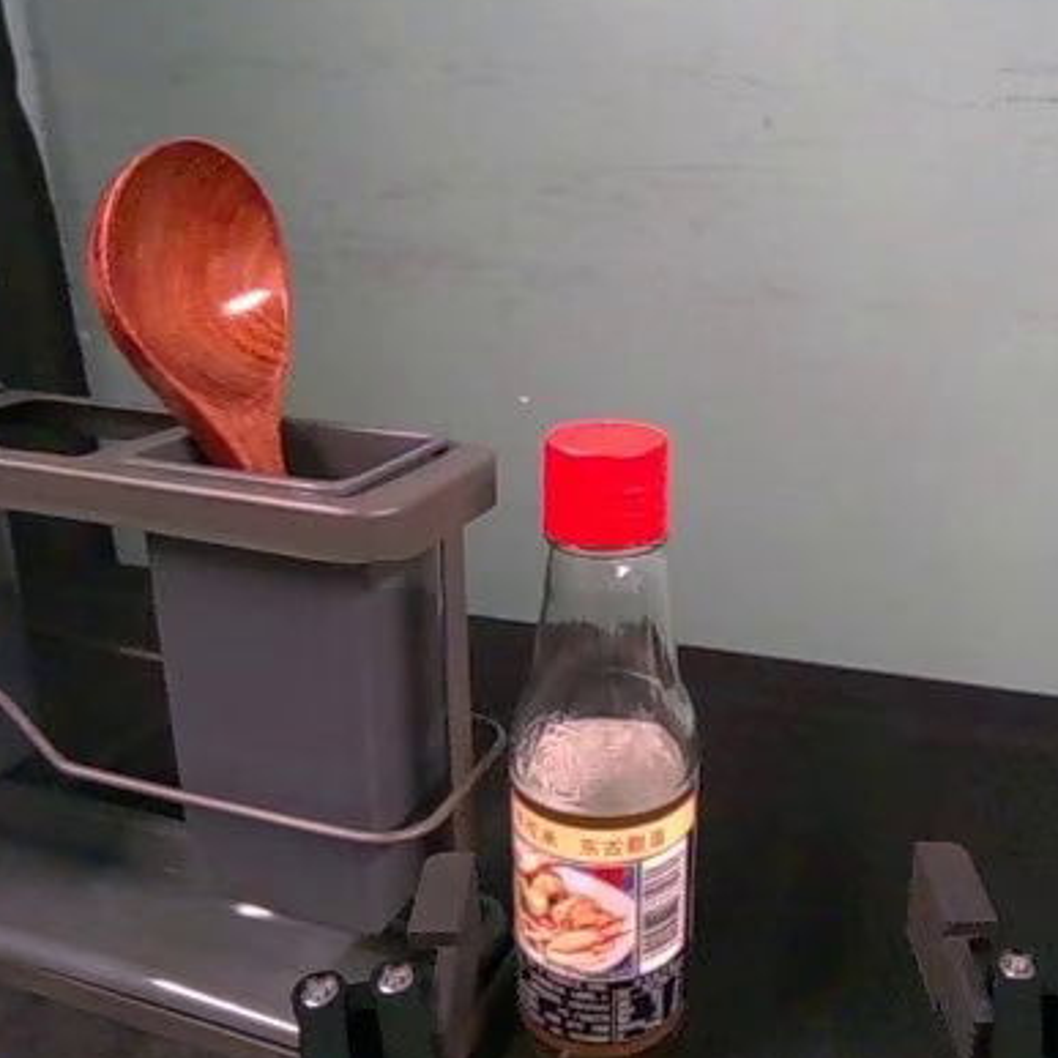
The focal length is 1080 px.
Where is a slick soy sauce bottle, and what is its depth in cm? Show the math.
Location: (608, 826)
Edges: (515, 747), (698, 747)
Size in the image = 698 - 515 = 183 px
Physical size ≈ 4.3 cm
Distance from the camera = focal length × physical size / size in the image = 1080 × 4.3 / 183 = 25.4 cm
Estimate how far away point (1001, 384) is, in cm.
73.7
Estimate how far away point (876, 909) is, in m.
0.350
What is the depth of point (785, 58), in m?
0.712
